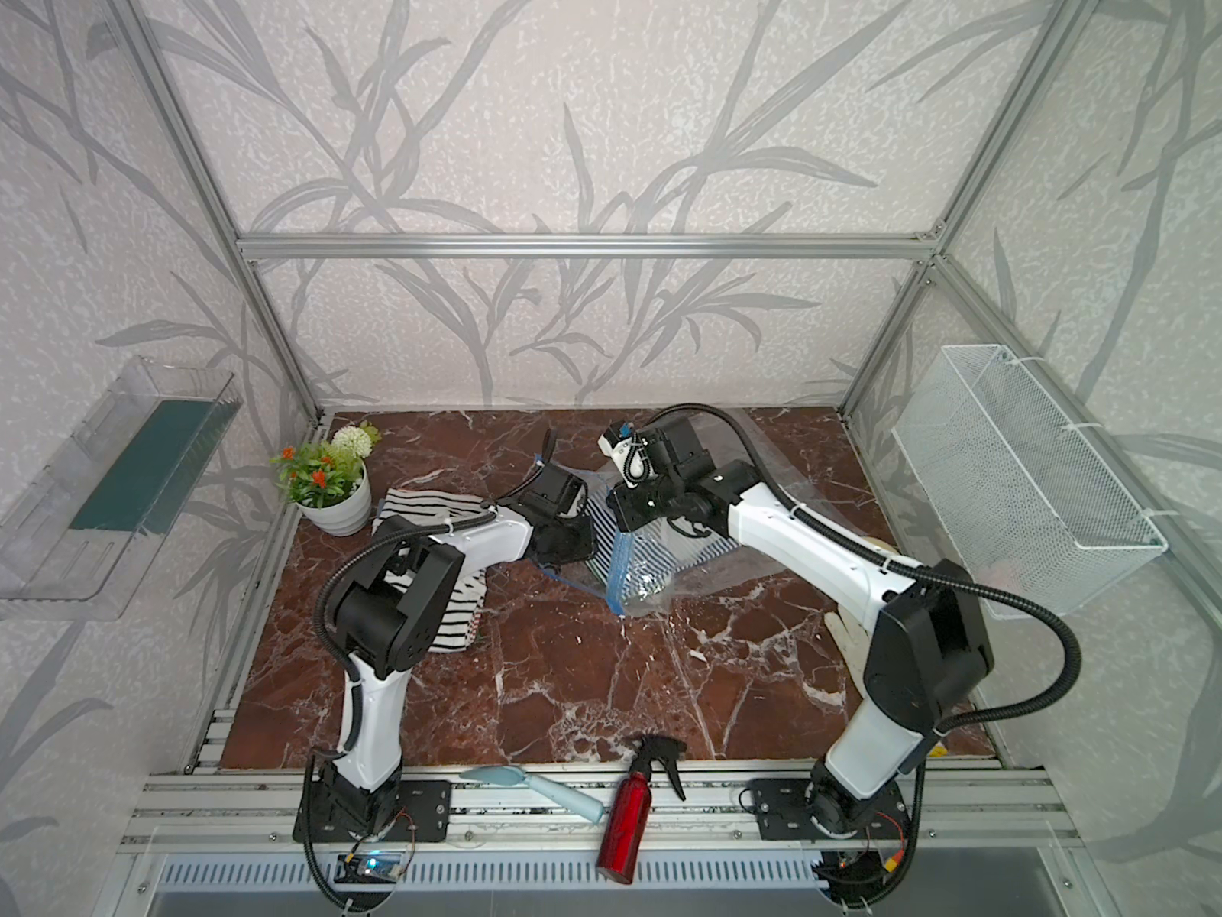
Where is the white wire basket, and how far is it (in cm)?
(1029, 506), 65.6 cm
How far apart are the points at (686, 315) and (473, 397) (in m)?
0.488
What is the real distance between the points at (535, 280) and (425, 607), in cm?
69.8
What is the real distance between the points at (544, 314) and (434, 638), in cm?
71.2
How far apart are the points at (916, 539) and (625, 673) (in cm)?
63.2
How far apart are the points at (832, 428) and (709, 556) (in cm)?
45.7
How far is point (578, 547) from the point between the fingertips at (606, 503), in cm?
8.4
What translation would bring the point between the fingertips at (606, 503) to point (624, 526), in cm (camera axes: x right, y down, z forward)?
1.6, 2.3, -10.8
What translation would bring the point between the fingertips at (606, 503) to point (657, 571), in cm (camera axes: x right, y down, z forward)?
9.5, 12.3, 8.9
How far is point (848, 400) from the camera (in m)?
1.243
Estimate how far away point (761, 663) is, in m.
0.884
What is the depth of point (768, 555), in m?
0.588
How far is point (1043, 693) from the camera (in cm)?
45.6
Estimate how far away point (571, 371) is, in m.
1.203
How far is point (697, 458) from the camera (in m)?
0.679
